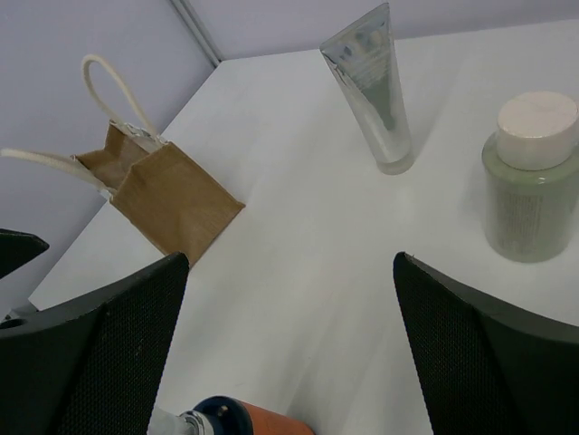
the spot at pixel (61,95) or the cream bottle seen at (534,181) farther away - The spot at pixel (61,95).
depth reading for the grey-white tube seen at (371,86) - 36 centimeters.
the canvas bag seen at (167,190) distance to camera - 46 centimeters.
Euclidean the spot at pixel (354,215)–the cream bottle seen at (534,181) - 22 centimeters.
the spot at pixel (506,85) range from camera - 46 centimeters.
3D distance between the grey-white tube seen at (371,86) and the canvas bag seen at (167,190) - 28 centimeters.
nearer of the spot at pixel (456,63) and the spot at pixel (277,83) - The spot at pixel (456,63).
